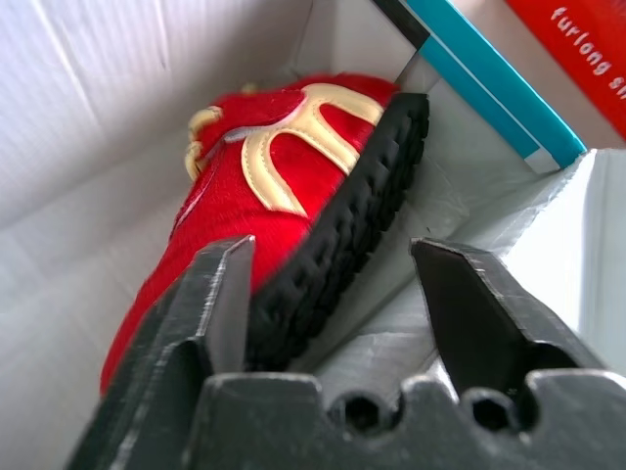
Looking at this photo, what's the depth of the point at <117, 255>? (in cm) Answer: 16.6
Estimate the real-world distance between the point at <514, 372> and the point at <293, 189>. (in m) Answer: 0.087
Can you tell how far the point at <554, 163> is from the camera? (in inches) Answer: 5.6
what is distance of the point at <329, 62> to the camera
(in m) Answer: 0.195
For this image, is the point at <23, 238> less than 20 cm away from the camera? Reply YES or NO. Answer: YES
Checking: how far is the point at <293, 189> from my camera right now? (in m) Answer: 0.131
